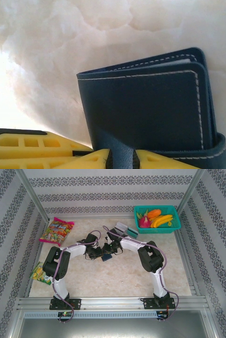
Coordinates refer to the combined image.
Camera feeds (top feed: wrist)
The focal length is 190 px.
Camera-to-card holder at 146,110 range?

8.5cm

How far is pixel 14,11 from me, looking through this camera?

16.7cm

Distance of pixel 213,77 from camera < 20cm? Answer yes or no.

yes

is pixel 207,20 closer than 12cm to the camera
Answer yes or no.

yes

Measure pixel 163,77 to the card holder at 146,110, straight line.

1.8cm

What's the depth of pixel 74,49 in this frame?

13.3cm

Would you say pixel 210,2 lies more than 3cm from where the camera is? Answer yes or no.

yes

